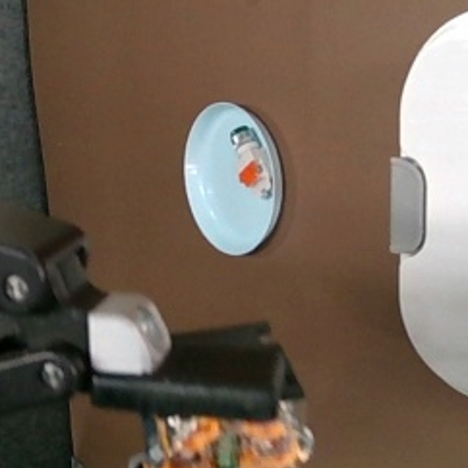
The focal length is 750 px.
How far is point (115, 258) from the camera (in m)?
1.26
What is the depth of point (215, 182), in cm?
93.5
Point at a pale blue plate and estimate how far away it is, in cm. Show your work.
Pixel: (236, 219)
Edges: (233, 105), (233, 254)
Size in pixels = 254 - 105 = 149 px
True size: about 18.1 cm
Depth = focal length * true size / size in pixels = 750 * 18.1 / 149 = 91.1 cm
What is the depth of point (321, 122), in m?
0.77
